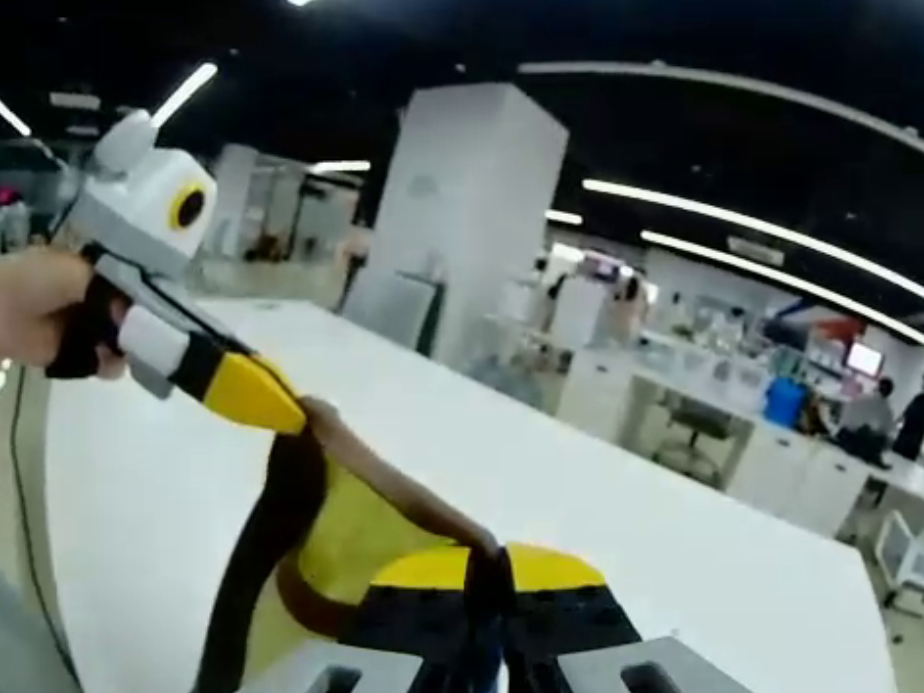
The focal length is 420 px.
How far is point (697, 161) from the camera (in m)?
3.274
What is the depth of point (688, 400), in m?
3.083
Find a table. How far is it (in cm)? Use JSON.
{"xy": [692, 558], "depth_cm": 62.7}
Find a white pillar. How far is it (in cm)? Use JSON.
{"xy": [457, 245], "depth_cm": 296.5}
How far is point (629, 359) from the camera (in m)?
2.478
